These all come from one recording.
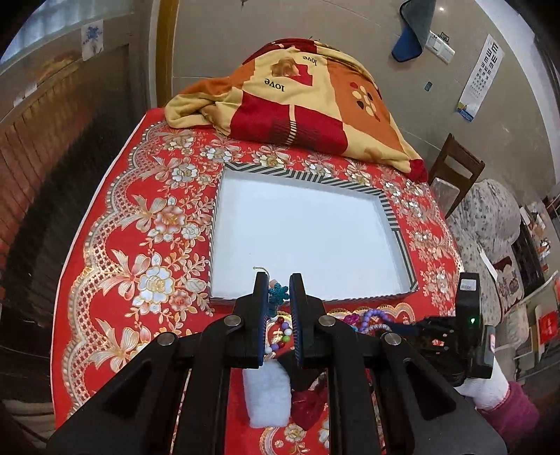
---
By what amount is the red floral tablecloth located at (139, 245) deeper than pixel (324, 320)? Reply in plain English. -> By about 7.4 inches.
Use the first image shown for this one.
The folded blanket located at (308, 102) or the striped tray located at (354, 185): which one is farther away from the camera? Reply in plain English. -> The more distant is the folded blanket.
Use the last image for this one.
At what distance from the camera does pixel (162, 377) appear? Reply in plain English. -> Estimated at 1.8 inches.
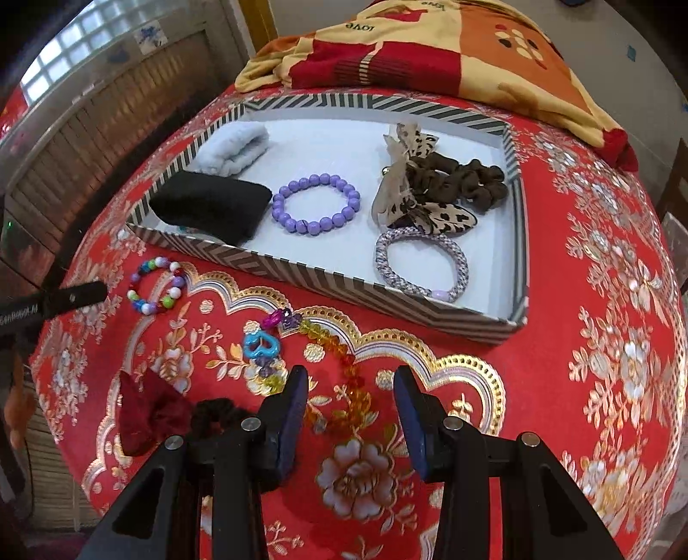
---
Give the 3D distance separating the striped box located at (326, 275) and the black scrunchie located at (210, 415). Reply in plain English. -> Close to 4.0 inches.
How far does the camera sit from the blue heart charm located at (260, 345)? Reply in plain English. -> Roughly 5.9 inches from the viewpoint.
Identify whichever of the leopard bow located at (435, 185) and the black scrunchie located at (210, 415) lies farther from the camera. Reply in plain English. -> The leopard bow, it's more distant.
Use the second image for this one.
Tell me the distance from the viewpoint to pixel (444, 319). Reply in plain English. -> Roughly 5.1 inches from the viewpoint.
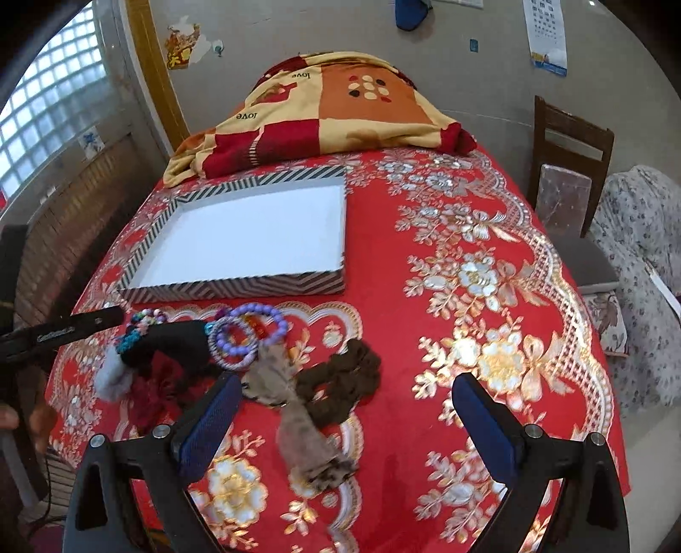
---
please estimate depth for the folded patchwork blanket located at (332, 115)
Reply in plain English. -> Approximately 18.3 inches.
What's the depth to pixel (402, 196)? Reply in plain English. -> Pixel (402, 196) sits about 14.4 inches away.
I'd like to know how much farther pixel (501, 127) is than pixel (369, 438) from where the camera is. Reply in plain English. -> Roughly 19.1 inches.
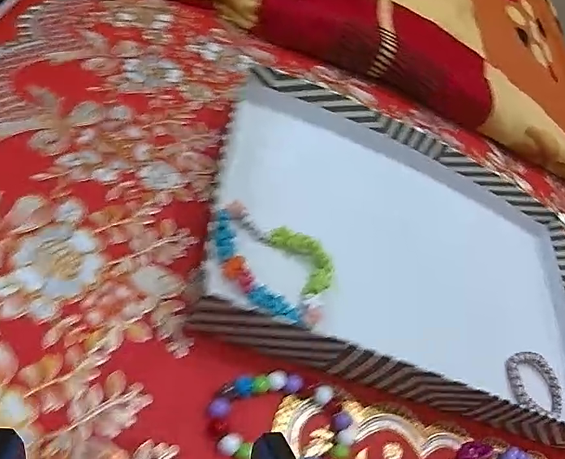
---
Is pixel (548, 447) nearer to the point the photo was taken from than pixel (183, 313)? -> no
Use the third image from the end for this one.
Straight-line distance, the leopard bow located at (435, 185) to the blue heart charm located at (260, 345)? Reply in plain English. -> They're about 6.4 inches apart.
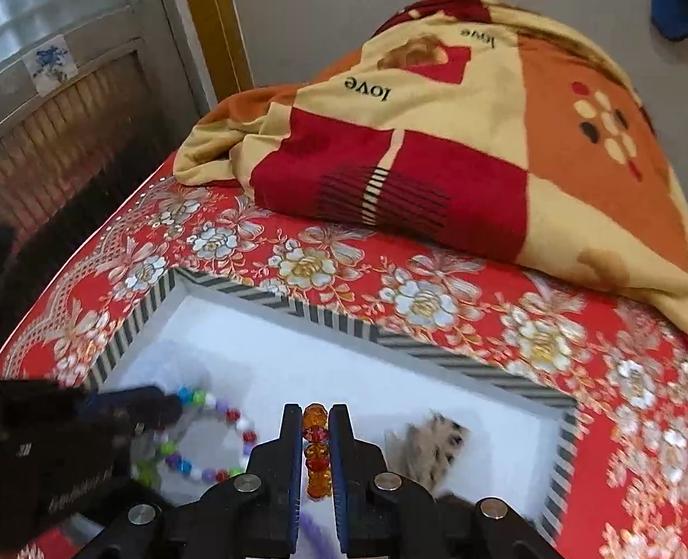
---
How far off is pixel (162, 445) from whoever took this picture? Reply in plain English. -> Approximately 7.6 inches.
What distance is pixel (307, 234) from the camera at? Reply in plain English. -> It's about 13.2 inches away.
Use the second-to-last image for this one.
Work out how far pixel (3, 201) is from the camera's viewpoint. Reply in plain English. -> 10.3 inches from the camera.
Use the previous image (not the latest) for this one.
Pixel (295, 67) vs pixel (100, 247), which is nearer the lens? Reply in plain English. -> pixel (100, 247)
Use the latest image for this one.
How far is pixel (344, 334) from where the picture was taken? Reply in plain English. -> I'd estimate 9.3 inches.
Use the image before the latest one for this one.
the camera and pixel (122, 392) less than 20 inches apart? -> yes
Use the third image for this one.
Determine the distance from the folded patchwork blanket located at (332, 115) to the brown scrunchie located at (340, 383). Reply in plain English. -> ~21.3 inches
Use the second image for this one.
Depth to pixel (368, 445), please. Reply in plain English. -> It's 5.1 inches away.
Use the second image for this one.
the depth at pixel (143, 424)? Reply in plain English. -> 4.9 inches from the camera.
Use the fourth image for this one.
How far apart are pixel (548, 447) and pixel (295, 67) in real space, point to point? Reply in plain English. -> About 15.6 inches, straight-line.
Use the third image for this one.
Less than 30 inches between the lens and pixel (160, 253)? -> yes
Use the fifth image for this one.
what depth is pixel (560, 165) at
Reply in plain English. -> Somewhere near 11.3 inches.
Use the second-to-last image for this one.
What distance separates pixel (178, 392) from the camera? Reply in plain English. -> Maybe 9.1 inches.
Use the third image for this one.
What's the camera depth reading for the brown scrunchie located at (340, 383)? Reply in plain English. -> Maybe 7.6 inches.
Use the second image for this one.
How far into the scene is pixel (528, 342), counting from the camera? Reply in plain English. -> 5.4 inches or so.
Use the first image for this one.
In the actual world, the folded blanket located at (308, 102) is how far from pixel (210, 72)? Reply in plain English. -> Somewhere around 17.7 inches.
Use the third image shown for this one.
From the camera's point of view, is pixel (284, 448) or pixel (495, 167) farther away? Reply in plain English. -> Pixel (495, 167) lies farther out.
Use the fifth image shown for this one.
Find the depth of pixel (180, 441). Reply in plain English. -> Roughly 7.9 inches from the viewpoint.
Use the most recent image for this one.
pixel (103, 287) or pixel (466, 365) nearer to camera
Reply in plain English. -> Pixel (466, 365), I think.
